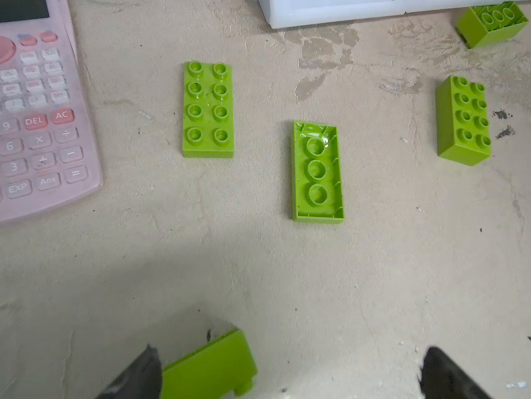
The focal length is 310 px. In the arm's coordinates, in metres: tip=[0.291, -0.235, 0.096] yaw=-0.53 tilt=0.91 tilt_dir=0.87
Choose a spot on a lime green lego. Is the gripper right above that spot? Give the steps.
Lime green lego: pixel (205, 379)
Where the gripper would land: (254, 349)
Error right in the picture: about -0.024 m
Error up in the picture: about -0.010 m
Picture right, in the arm's axes = (cos(yaw), sin(yaw)) = (cos(-0.53), sin(-0.53)) = (0.863, -0.506)
Picture up, in the arm's axes = (-sin(yaw), cos(yaw)) = (0.506, 0.863)
Move = error right * picture right + error up * picture up = -0.024 * (0.863, -0.506) + (-0.010) * (0.506, 0.863) = (-0.026, 0.004) m
New position = tip + move = (0.291, -0.235) + (-0.026, 0.004) = (0.265, -0.231) m
Distance to move = sqrt((-0.026)^2 + 0.004^2) = 0.026 m
Lined up (within 0.02 m)? 0.026 >= 0.02, so no
